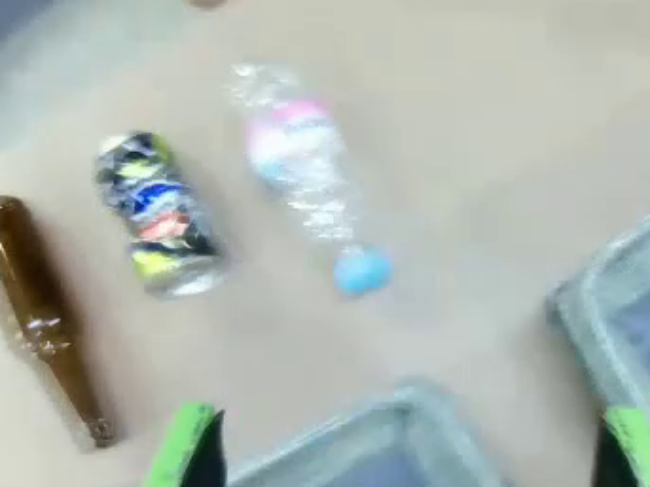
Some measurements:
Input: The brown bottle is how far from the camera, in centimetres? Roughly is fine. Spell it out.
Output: Forty-four centimetres
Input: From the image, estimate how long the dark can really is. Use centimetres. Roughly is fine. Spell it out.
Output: Twelve centimetres
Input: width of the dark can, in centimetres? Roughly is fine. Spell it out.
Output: Five centimetres
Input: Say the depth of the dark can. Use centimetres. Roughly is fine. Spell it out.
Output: Forty-three centimetres
